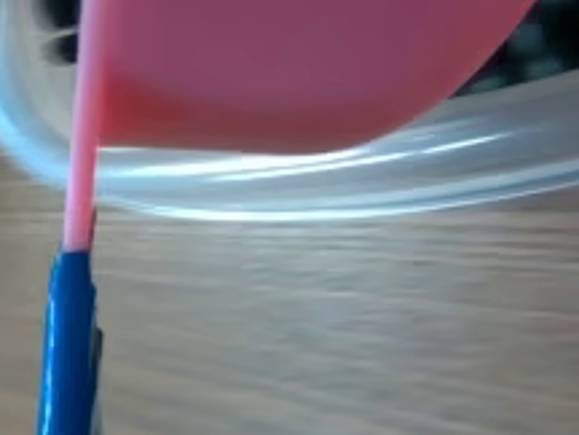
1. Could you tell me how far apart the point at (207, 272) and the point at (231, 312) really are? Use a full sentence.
Measured in 3D, the distance from the point at (207, 272) to the point at (231, 312) is 13mm.
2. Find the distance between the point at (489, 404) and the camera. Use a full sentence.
The point at (489, 404) appears at a camera distance of 188mm.
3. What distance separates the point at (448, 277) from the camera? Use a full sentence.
The camera sees the point at (448, 277) at a depth of 192mm.
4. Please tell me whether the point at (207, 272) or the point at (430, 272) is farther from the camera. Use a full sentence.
Looking at the point at (207, 272) and the point at (430, 272), the one further back is the point at (207, 272).
